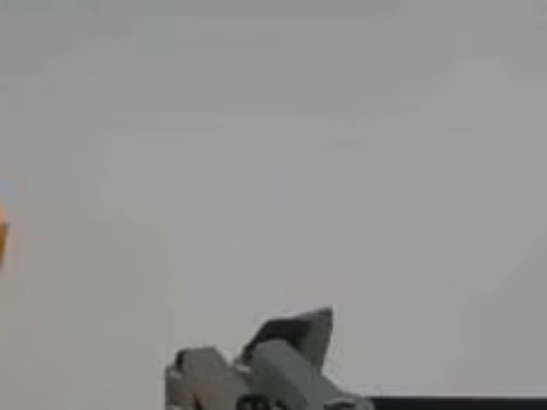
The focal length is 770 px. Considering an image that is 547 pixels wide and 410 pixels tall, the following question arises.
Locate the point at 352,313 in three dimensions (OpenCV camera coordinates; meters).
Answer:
(0.033, 0.044, 0.317)

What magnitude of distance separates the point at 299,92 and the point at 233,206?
11.6cm

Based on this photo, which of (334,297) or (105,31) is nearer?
(334,297)

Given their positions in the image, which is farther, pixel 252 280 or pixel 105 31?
pixel 105 31

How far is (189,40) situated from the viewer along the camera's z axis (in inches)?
23.00

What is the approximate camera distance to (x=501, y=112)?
1.359 ft

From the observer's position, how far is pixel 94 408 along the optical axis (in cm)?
31.1

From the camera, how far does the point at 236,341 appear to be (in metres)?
0.321

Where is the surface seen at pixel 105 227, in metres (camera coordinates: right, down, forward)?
(-0.079, 0.010, 0.408)

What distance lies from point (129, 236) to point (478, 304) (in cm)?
17.8

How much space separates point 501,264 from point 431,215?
0.162 ft

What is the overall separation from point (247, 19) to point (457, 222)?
309mm

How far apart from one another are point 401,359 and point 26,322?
0.543ft

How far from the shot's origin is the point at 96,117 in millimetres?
512

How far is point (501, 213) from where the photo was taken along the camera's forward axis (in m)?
0.345

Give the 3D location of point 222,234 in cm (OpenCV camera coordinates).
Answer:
(-2.2, 1.3, 38.2)

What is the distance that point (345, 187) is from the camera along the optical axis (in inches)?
15.37

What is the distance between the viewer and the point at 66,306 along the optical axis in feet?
1.199

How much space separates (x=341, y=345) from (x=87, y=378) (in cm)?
9.9

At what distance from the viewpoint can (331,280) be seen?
0.336 metres
